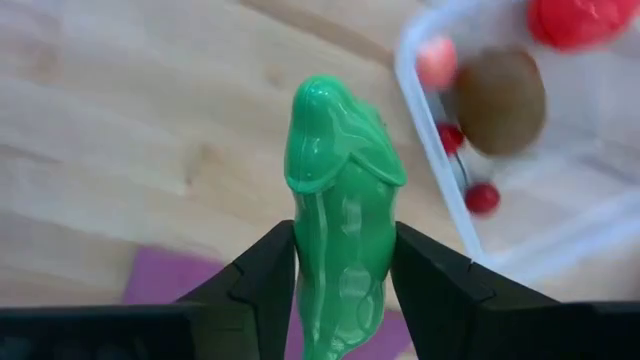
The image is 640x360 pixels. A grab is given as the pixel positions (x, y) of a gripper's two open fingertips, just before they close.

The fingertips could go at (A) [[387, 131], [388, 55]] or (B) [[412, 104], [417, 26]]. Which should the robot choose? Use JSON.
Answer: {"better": "B", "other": "misses"}

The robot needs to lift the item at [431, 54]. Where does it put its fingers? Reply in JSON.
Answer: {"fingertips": [[396, 104], [460, 21]]}

